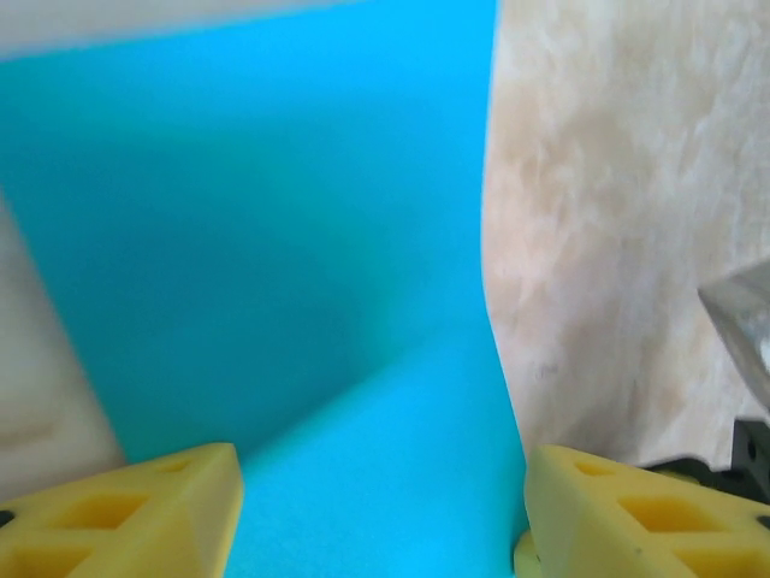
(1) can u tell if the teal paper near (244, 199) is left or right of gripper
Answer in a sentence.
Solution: Measured against the claw, the teal paper near (244, 199) lies left.
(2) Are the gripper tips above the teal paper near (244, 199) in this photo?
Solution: No.
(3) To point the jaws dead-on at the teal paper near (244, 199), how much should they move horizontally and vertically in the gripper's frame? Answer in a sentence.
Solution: The in-plane displacement from the gripper axis to the teal paper near (244, 199) amounts to 0.026 m left and 0.048 m up.
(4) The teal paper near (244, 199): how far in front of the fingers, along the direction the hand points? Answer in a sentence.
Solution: Along where the gripper points, the separation between its tips and the teal paper near (244, 199) is 0.019 m.
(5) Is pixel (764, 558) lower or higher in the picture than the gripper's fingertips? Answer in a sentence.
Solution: Pixel (764, 558) is lower in the picture.
